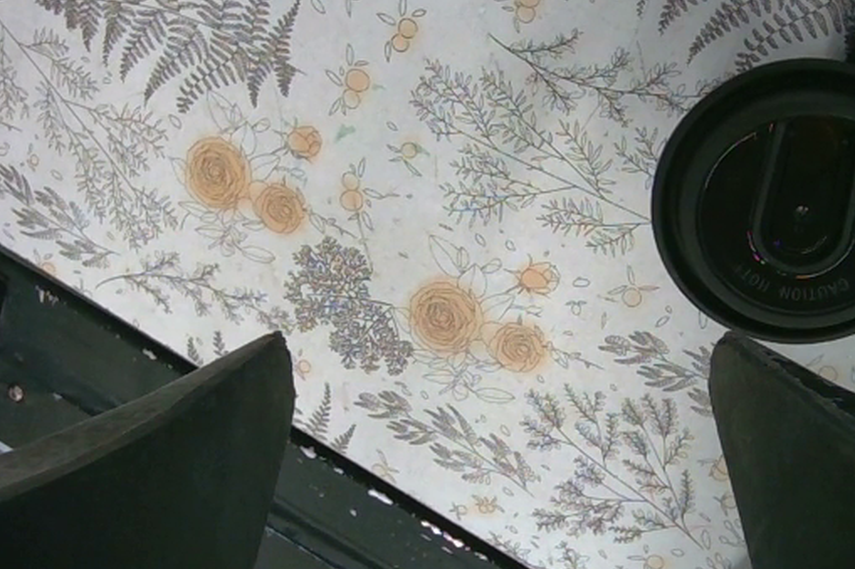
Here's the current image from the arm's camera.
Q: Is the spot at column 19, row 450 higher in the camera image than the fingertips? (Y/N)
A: N
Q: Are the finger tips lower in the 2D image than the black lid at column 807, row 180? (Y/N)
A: Y
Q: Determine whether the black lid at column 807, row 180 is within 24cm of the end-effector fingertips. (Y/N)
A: Y
